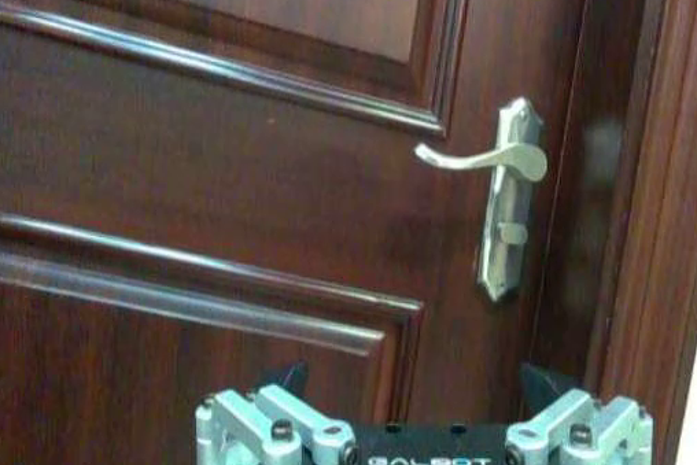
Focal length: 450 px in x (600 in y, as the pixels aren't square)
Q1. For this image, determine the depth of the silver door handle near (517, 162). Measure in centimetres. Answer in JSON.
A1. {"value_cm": 38.4}

